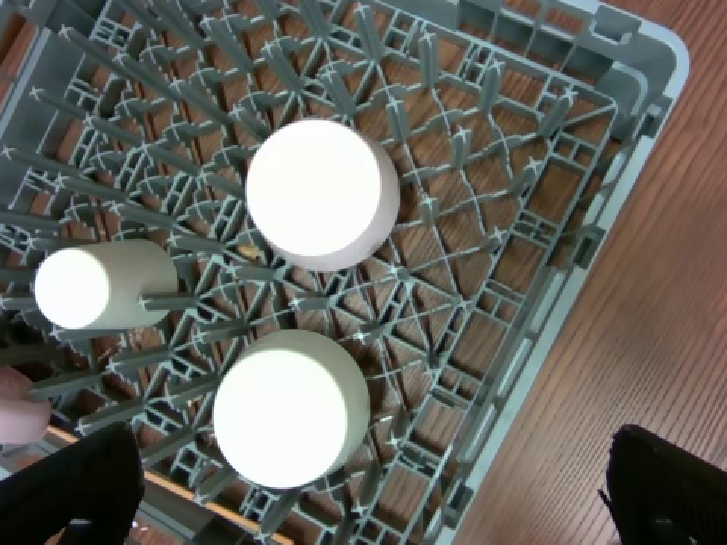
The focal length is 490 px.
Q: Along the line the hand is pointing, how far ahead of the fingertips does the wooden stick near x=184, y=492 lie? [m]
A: It's 0.227 metres.
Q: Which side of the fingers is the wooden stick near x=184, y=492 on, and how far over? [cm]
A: Estimate: 16.2 centimetres to the left.
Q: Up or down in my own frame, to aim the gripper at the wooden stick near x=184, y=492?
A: Shift down.
